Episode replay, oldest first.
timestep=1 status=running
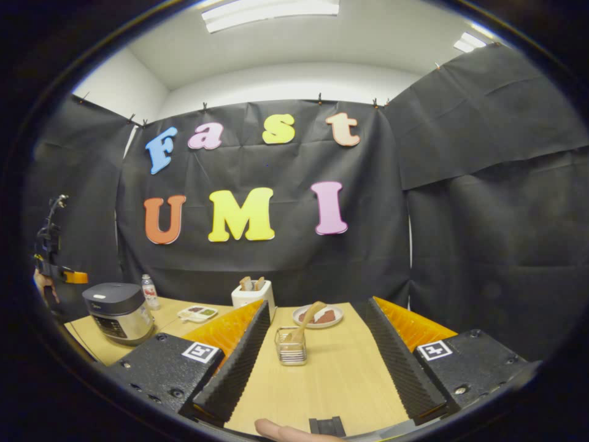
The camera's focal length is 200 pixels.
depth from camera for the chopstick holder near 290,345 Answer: 392 mm
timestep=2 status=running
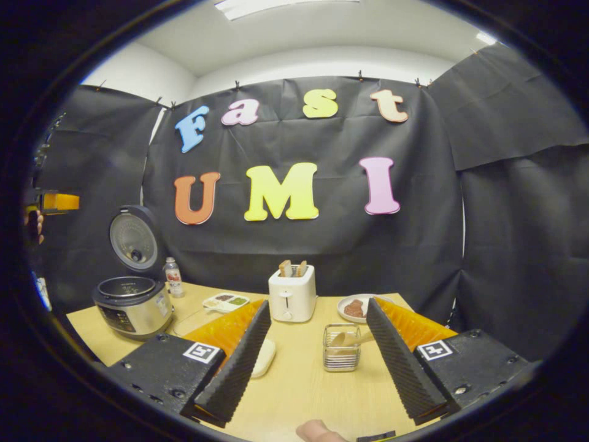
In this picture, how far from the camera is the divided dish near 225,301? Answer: 684 mm
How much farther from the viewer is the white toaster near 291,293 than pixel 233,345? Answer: 436 mm
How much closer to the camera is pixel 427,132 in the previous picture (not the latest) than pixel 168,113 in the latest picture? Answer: 252 mm
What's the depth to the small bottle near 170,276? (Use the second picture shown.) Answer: 676 mm
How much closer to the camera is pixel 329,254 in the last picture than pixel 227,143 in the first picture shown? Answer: 232 mm
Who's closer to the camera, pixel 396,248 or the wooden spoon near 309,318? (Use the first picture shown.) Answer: the wooden spoon near 309,318
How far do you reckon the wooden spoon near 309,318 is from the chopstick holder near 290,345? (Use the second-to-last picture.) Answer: 99 mm
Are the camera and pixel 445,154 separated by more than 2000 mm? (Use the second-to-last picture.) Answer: no
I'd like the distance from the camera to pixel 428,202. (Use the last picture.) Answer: 797 mm
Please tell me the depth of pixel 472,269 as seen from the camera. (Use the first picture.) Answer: 561 mm
